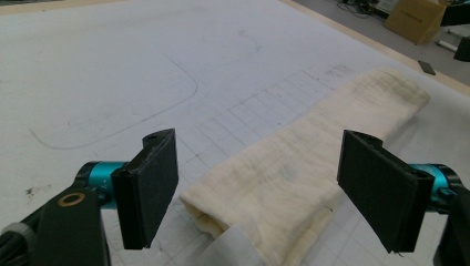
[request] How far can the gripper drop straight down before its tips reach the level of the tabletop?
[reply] 0.070m.
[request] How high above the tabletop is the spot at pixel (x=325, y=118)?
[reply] 0.019m.
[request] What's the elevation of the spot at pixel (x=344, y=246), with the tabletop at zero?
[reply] 0.000m.
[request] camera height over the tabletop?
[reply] 0.155m.
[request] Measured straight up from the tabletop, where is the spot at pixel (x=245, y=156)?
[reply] 0.019m.
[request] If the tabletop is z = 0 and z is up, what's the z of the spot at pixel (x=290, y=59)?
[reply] 0.000m.
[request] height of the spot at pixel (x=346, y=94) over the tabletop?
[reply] 0.017m.
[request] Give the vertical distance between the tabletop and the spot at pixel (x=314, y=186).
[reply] 0.020m.
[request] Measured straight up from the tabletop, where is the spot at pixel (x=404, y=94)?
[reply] 0.023m.
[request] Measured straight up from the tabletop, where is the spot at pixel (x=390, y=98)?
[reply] 0.018m.
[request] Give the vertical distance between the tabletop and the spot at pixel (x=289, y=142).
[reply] 0.018m.
